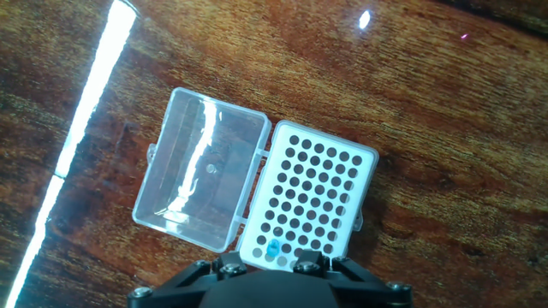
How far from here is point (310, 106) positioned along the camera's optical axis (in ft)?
1.189

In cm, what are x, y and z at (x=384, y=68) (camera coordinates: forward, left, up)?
(36.1, -10.1, 7.6)

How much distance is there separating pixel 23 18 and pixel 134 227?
22.2 centimetres

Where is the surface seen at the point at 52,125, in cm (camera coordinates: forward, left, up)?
(36.5, 21.0, 2.4)

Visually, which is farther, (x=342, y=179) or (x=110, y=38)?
(x=110, y=38)

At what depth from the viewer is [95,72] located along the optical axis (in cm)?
36.4

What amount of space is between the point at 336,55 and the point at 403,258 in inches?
7.89

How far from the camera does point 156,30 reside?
363 mm

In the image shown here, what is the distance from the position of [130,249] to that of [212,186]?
0.099 m

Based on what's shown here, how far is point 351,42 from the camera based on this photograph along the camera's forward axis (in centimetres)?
36.1

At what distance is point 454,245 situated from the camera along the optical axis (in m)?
0.362

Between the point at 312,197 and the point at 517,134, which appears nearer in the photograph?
the point at 312,197

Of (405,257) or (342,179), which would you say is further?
(405,257)

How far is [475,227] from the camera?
362 millimetres

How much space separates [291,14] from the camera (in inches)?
14.24

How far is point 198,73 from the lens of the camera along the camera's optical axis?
14.30 inches

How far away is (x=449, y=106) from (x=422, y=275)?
0.160 metres

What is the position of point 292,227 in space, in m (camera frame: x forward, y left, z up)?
(0.308, -0.013, -0.061)

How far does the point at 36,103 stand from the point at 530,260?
485 millimetres

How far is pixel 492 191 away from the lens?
14.22 inches

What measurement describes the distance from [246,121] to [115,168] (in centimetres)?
13.1
